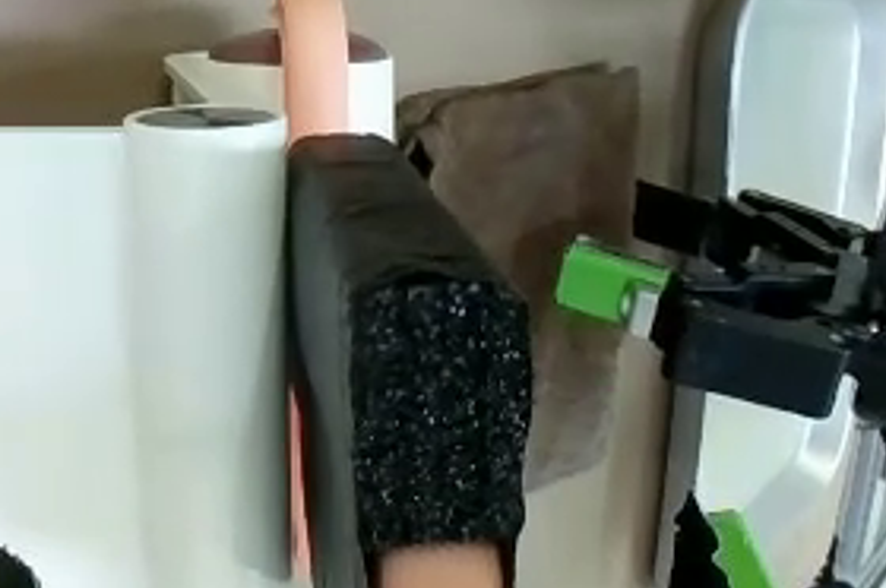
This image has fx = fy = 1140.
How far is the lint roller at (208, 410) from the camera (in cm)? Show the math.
Physical size ≈ 2.5 cm
Opposite edges: (133, 412), (281, 409)
Size in pixels = sqrt((281 - 133)^2 + (412 - 409)^2) = 148 px
Depth = focal length * physical size / size in pixels = 1140 * 2.5 / 148 = 19.3 cm
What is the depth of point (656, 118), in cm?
48.8
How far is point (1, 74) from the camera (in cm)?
23.9
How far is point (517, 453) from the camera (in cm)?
12.7
